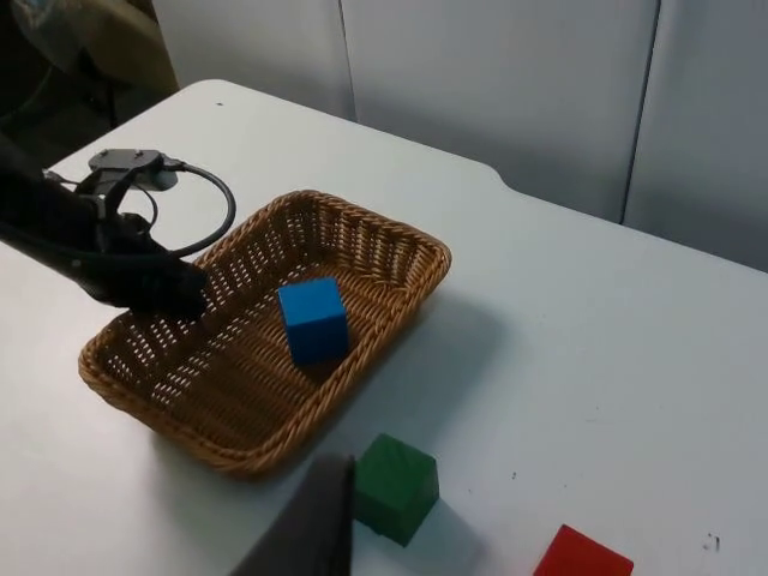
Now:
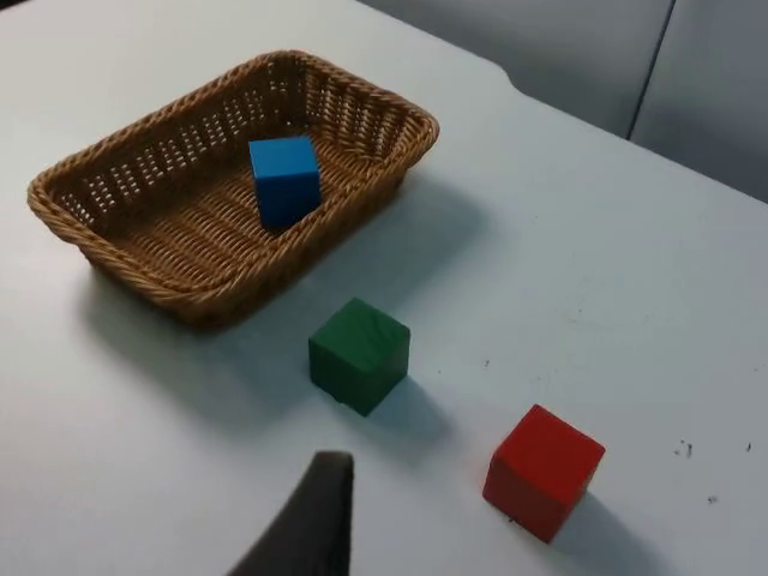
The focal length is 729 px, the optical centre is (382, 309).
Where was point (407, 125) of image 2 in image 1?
[420, 252]
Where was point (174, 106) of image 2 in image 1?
[204, 258]
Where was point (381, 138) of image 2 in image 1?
[395, 264]
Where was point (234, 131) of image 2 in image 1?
[258, 270]
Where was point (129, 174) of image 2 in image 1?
[166, 328]
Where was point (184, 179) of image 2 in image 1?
[215, 323]
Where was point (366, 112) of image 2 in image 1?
[379, 241]
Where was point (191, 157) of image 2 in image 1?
[220, 302]
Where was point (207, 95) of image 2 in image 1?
[232, 244]
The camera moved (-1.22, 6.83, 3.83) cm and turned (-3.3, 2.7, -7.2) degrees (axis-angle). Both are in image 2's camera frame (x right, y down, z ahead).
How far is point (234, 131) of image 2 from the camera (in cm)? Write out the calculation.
In image 1: (258, 270)
Lens distortion: small
Corrected for the turn = (258, 270) rotated by (3.3, -2.7, 7.2) degrees = (230, 210)
Parallax in y = 210 - 131 = 79 px
Pixels from centre = 210 - 309 = -99 px
Depth = (focal length × move down - pixels from centre × move ahead) / parallax = (729 × 6.83 - (-99) × 3.83) / 79 = (4979.07 - (-379.17)) / 79 = 5358.24 / 79 = 67.8 cm
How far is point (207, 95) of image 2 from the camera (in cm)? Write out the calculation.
In image 1: (232, 244)
Lens distortion: small
Corrected for the turn = (232, 244) rotated by (3.3, -2.7, 7.2) degrees = (207, 180)
Parallax in y = 180 - 95 = 85 px
Pixels from centre = 180 - 309 = -129 px
Depth = (focal length × move down - pixels from centre × move ahead) / parallax = (729 × 6.83 - (-129) × 3.83) / 85 = (4979.07 - (-494.07)) / 85 = 5473.14 / 85 = 64.4 cm
